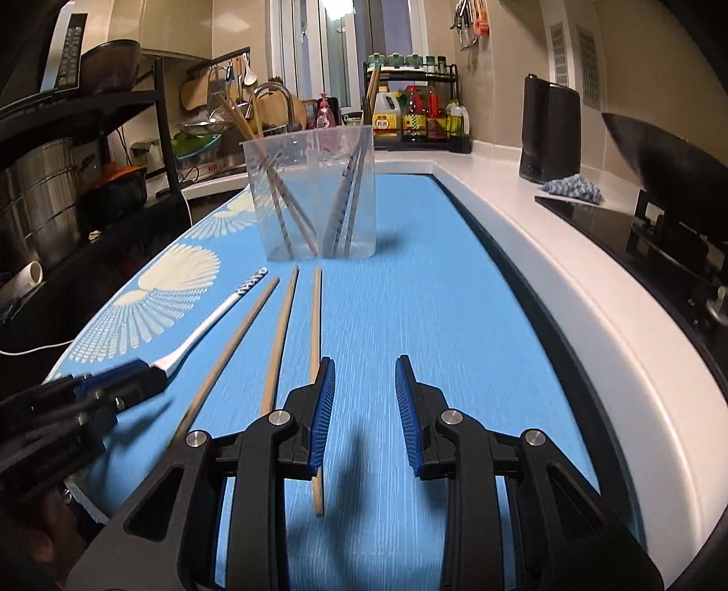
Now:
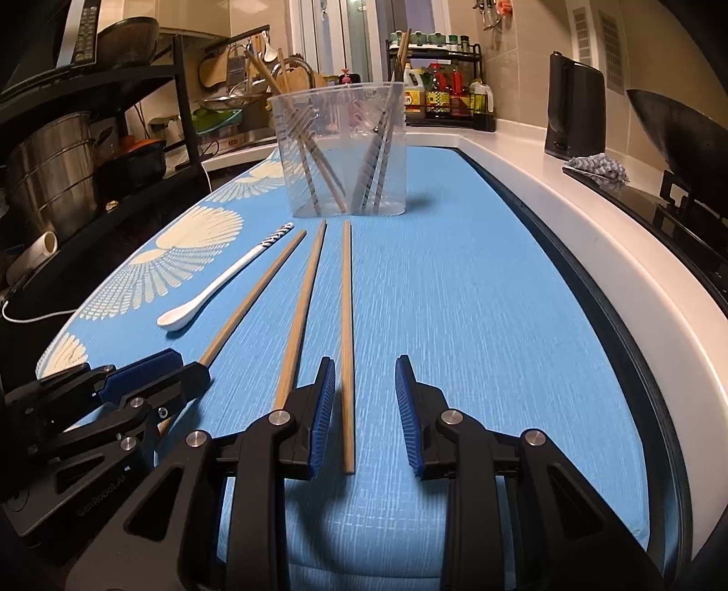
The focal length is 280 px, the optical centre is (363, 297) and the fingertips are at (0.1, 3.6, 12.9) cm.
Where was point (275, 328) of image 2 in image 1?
[251, 384]
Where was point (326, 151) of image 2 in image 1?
[297, 196]
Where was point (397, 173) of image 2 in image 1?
[367, 214]
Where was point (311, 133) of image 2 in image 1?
[282, 179]
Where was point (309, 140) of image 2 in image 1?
[280, 185]
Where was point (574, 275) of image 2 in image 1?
[541, 314]
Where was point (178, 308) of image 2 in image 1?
[162, 358]
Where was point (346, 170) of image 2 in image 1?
[317, 214]
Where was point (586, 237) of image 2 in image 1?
[549, 279]
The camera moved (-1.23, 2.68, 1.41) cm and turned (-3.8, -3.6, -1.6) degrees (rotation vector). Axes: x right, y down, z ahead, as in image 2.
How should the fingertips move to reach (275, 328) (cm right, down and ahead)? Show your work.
Match in image 1: (251, 384)
Lens distortion: too large to triangulate
Depth by eye ≈ 17.5 cm
Right of the camera ≈ -5.7 cm
Down from the camera ≈ 2.0 cm
From the fingertips = (right, down, depth) - fingertips = (-5.7, 2.0, 17.5) - (0.1, 3.6, 12.9) = (-5.8, -1.6, 4.6) cm
If I closed now, would that point be between the fingertips? no
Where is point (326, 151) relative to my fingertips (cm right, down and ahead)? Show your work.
Match in image 1: (297, 196)
Lens distortion: too large to triangulate
Depth by eye ≈ 28.3 cm
Right of the camera ≈ -4.1 cm
Down from the camera ≈ -16.5 cm
From the fingertips = (right, down, depth) - fingertips = (-4.1, -16.5, 28.3) - (0.1, 3.6, 12.9) = (-4.2, -20.1, 15.4) cm
If I closed now, would that point be between the fingertips? no
